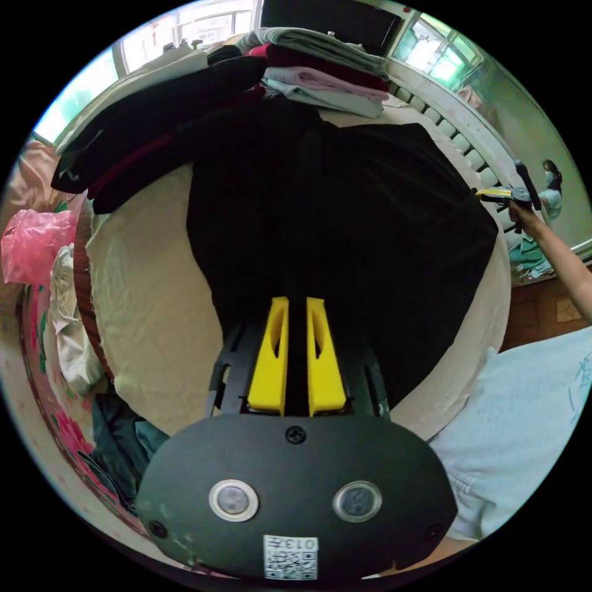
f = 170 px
distance from camera to pixel (195, 164) - 17.1 cm
nearer of pixel (402, 405) and pixel (168, 420) - pixel (168, 420)
pixel (195, 243) to pixel (214, 258) straight line - 3.4 cm
pixel (206, 187) range from camera - 16.7 cm
pixel (214, 258) distance to camera - 16.7 cm
pixel (195, 243) depth (from camera) - 16.8 cm
pixel (412, 379) depth - 18.9 cm
pixel (412, 379) to pixel (195, 164) dist - 42.0 cm
